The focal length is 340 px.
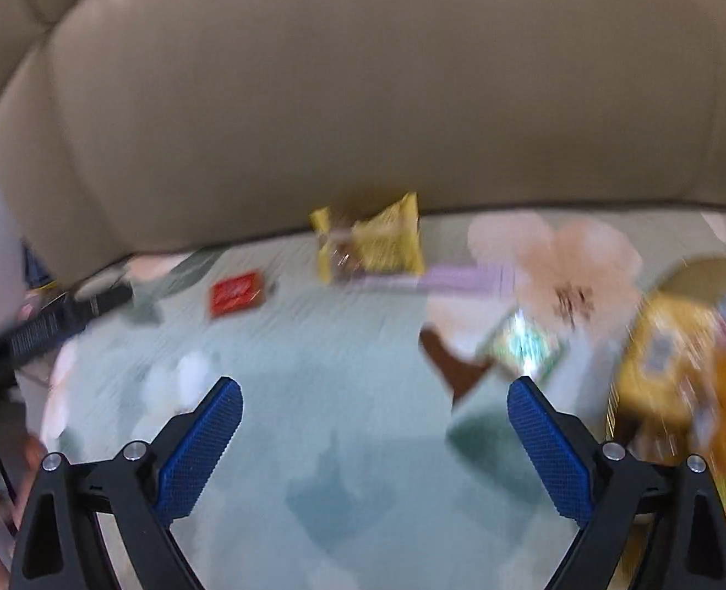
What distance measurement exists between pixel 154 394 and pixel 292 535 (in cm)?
19.7

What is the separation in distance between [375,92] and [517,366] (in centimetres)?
21.2

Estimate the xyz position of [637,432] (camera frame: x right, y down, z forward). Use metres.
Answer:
(0.167, 0.086, 0.145)

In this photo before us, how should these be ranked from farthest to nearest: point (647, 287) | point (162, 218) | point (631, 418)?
point (162, 218) > point (647, 287) > point (631, 418)

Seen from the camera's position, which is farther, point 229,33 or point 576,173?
point 576,173

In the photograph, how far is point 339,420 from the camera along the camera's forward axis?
243 millimetres

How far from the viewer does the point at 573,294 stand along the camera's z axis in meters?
0.242

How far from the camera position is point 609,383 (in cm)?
20.1

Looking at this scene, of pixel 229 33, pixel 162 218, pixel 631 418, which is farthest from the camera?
pixel 162 218

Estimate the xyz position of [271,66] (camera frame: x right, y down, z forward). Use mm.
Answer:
(-64, -155, 189)

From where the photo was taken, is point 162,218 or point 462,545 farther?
point 162,218

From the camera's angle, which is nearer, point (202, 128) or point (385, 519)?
point (385, 519)

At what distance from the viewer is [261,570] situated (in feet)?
0.635

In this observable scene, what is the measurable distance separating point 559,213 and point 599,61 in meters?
0.146

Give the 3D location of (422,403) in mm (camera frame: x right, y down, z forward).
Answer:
(42, 79, 235)

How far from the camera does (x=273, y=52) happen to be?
0.592 feet

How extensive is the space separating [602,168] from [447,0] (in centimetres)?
18.7

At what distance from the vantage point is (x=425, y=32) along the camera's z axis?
0.164 metres

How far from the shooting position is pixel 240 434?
254 mm

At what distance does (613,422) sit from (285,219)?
1.002ft

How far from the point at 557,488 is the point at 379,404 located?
17.9cm

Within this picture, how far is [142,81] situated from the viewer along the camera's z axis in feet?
0.627

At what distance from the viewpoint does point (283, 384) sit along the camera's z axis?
0.876 ft
